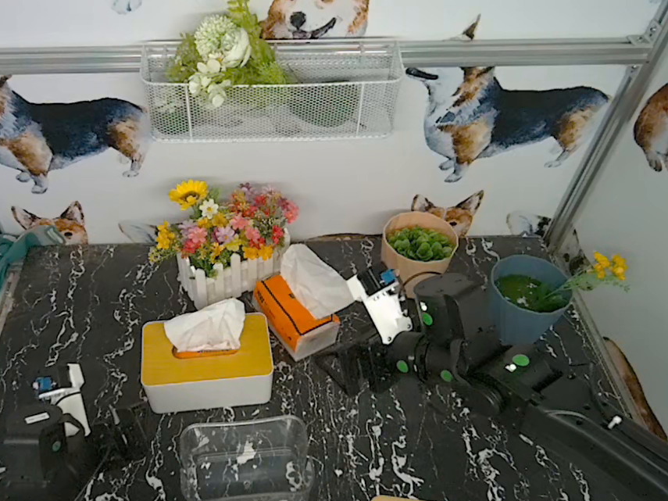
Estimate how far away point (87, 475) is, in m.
0.681
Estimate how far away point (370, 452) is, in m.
0.940
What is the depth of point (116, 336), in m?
1.092
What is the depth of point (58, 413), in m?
0.624
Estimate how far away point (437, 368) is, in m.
0.646
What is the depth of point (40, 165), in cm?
112.3
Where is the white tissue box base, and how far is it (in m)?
(206, 394), 0.964 m
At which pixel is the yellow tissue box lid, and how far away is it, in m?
(255, 355), 0.961 m
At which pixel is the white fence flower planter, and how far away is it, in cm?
(223, 245), 103.5 cm
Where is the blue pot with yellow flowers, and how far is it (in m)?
(527, 296), 1.051 m
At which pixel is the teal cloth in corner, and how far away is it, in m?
(8, 247), 1.209 m
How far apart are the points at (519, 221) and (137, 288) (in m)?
0.826
